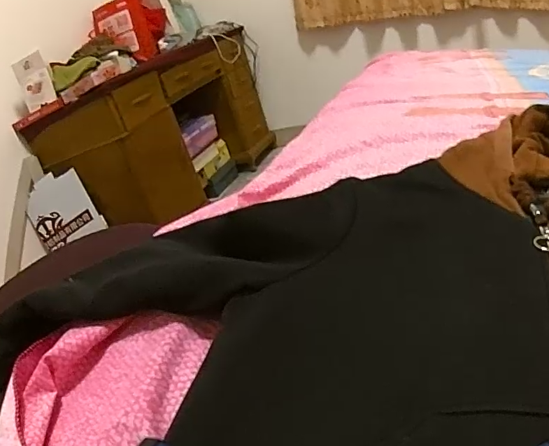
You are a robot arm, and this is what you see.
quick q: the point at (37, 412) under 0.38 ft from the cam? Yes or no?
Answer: no
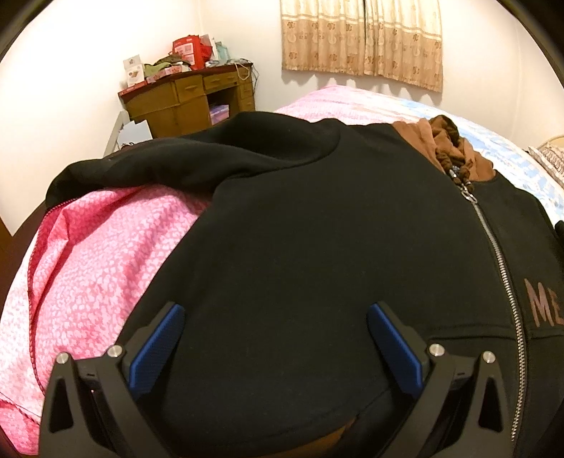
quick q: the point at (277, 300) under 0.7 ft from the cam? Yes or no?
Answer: yes
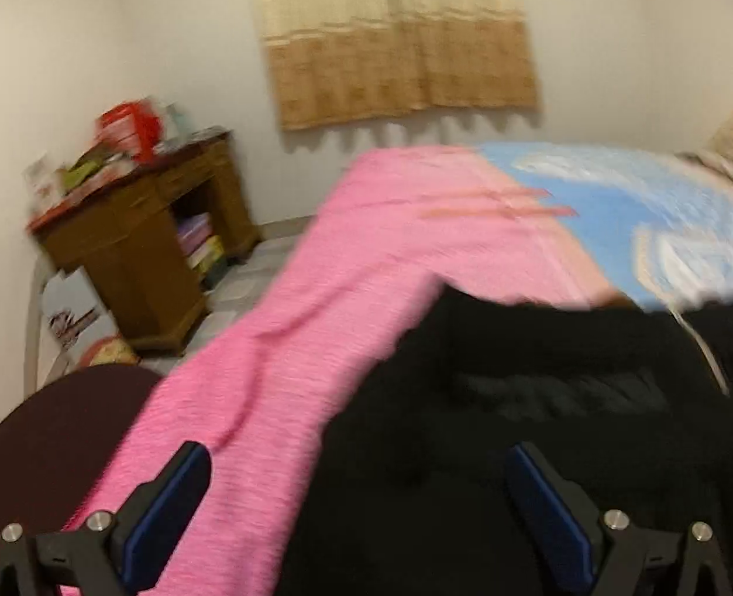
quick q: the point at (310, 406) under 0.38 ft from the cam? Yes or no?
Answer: no
